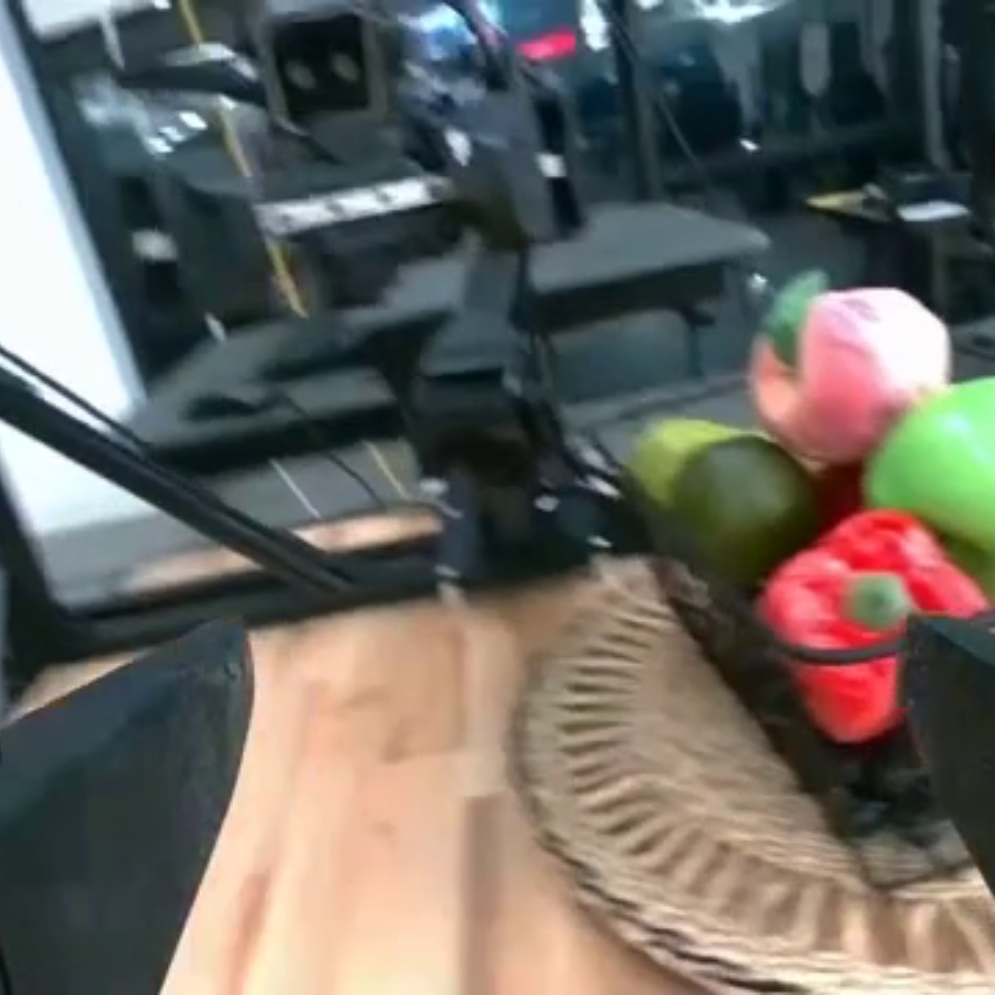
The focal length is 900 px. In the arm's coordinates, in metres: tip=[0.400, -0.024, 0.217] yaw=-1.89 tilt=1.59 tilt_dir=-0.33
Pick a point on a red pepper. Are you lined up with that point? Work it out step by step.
Red pepper: pixel (877, 576)
Where the gripper would land if lowered vertically: below the picture
Error right in the picture ≈ 0.098 m
Error up in the picture ≈ 0.171 m
Picture right, in the arm's axes = (cos(yaw), sin(yaw)) = (cos(-1.89), sin(-1.89)) = (-0.314, -0.949)
Picture up, in the arm's axes = (-sin(yaw), cos(yaw)) = (0.949, -0.314)
Move = error right × picture right + error up × picture up = 0.098 × (-0.314, -0.949) + 0.171 × (0.949, -0.314) = (0.132, -0.147) m
Goal = tip + move = (0.400, -0.024) + (0.132, -0.147) = (0.532, -0.171) m
Length of the move = √(0.132² + (-0.147)²) = 0.198 m
Lined up (within 0.02 m)? 0.198 ≥ 0.02, so no
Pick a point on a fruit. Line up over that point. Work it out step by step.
Fruit: pixel (742, 496)
Where the gripper would land if lowered vertically: below the picture
Error right in the picture ≈ 0.073 m
Error up in the picture ≈ 0.246 m
Picture right, in the arm's axes = (cos(yaw), sin(yaw)) = (cos(-1.89), sin(-1.89)) = (-0.314, -0.949)
Picture up, in the arm's axes = (-sin(yaw), cos(yaw)) = (0.949, -0.314)
Move = error right × picture right + error up × picture up = 0.073 × (-0.314, -0.949) + 0.246 × (0.949, -0.314) = (0.211, -0.147) m
Goal = tip + move = (0.400, -0.024) + (0.211, -0.147) = (0.611, -0.171) m
Length of the move = √(0.211² + (-0.147)²) = 0.257 m
Lined up before the move (within 0.02 m)? 0.257 ≥ 0.02, so no
